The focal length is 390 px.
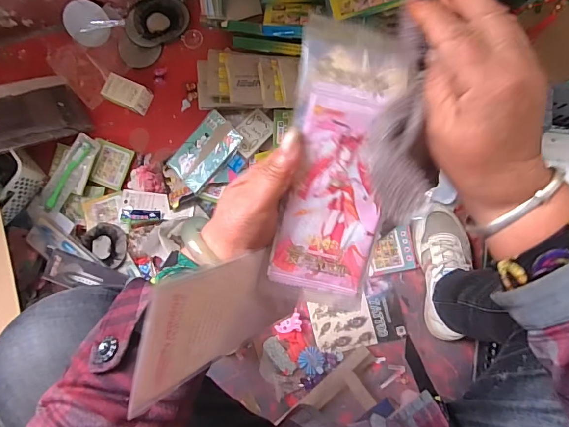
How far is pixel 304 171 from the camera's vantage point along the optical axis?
0.263 m

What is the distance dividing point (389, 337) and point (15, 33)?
103.9cm

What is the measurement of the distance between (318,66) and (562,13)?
1.882 feet

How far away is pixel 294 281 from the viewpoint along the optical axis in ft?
0.947

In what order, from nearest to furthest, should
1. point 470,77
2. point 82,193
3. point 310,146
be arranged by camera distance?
point 470,77 → point 310,146 → point 82,193

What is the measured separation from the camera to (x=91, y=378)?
266mm

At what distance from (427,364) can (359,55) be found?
2.155 feet

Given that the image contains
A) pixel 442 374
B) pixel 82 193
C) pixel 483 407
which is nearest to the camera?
pixel 483 407

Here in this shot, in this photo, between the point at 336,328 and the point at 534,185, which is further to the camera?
the point at 336,328

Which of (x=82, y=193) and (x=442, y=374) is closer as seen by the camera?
(x=442, y=374)

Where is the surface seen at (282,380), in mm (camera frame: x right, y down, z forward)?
(-4, 320, 751)

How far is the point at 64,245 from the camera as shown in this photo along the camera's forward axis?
30.16 inches

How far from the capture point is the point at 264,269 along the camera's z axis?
28.9 centimetres

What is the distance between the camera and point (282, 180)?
0.254 metres

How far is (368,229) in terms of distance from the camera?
10.78 inches

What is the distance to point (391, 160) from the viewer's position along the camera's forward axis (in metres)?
0.233

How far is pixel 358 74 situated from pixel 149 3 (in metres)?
0.753

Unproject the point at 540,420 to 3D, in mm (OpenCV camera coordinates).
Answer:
(216, 175, 341)

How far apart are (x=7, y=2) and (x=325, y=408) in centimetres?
99.4

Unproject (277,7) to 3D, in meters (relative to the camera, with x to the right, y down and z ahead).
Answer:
(-0.014, -0.380, 0.718)

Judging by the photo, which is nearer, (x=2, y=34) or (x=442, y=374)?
(x=442, y=374)

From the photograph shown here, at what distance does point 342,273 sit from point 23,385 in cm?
27.1

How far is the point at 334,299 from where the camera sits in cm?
75.9
